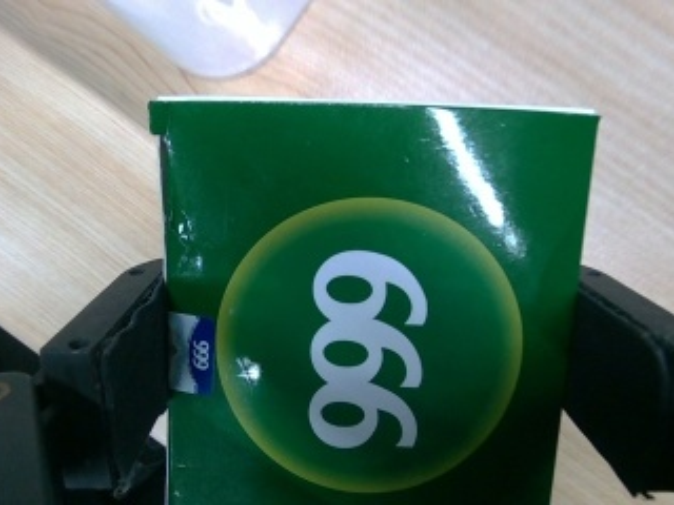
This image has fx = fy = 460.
Camera-to-green box at (375, 316) range? (in cm) Format: JSON
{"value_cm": 8.3}
Camera-to-spot at pixel (125, 243) range? (in cm) Format: JSON
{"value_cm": 18.1}
Camera-to-spot at pixel (85, 463) range? (in cm) Format: JSON
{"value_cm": 6.5}
Camera-to-spot at pixel (55, 316) range? (in cm) Format: JSON
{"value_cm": 18.4}
Camera-to-spot at pixel (340, 245) range? (in cm) Format: JSON
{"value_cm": 8.1}
Camera-to-spot at pixel (308, 310) range? (in cm) Format: JSON
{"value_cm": 8.3}
